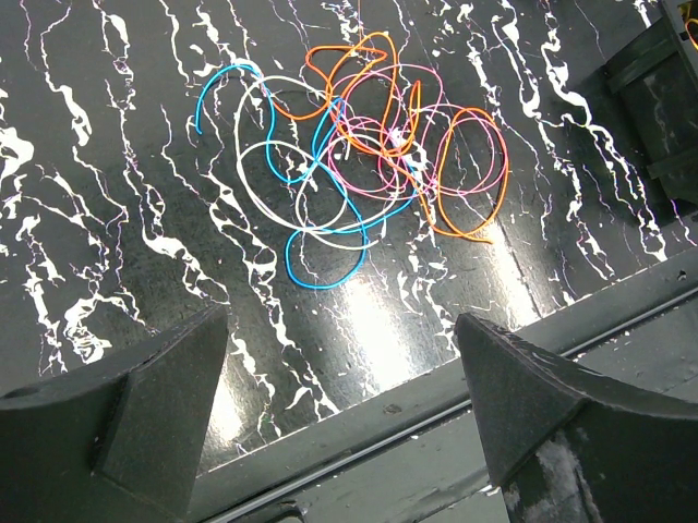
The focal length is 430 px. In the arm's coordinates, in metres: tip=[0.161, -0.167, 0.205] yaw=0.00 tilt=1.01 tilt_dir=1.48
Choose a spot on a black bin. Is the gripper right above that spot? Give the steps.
Black bin: at (652, 75)
Where the gripper would land: (313, 322)
Offset right in the picture: about 0.285 m
Offset up in the picture: about 0.213 m
Picture right, in the arm's axes = (cos(yaw), sin(yaw)) = (cos(0.00), sin(0.00)) = (1.000, 0.000)
Picture up, in the arm's axes = (-sin(yaw), cos(yaw)) = (0.000, 1.000)
Move = offset right * picture right + offset up * picture up = 0.285 * (1.000, 0.000) + 0.213 * (0.000, 1.000) = (0.285, 0.213) m
New position = tip + move = (0.161, -0.167) + (0.285, 0.213) = (0.446, 0.046) m
Distance to move = sqrt(0.285^2 + 0.213^2) = 0.356 m
Lined up (within 0.02 m)? 0.356 >= 0.02, so no
